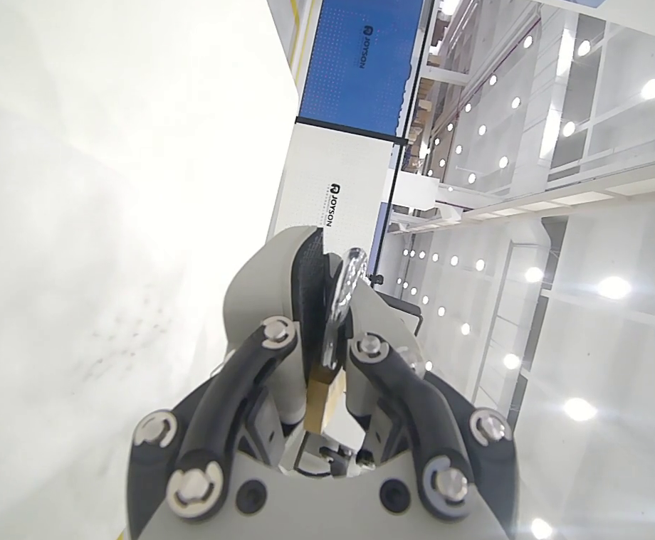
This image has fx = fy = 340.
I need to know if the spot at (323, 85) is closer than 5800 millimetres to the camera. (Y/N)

Y

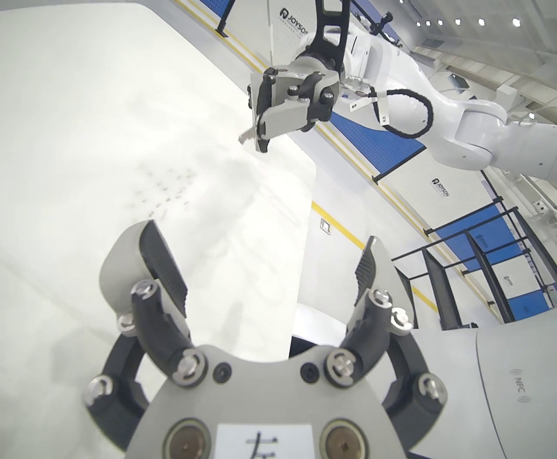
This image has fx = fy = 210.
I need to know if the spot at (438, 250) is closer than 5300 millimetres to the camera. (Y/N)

Y

